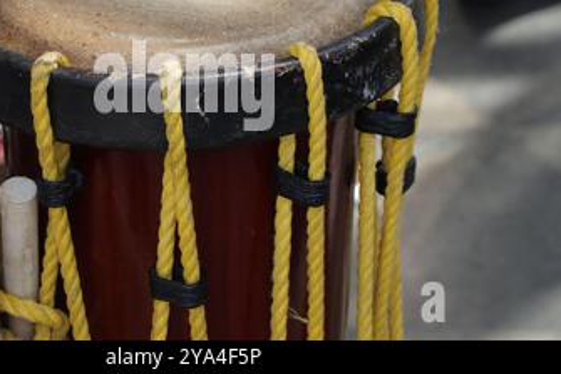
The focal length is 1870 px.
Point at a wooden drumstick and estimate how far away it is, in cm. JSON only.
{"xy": [20, 245], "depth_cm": 116.1}
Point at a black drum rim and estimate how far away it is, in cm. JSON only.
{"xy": [201, 129], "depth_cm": 108.8}
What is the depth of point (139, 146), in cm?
109.5
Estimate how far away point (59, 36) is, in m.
1.125
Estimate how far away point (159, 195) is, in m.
1.137
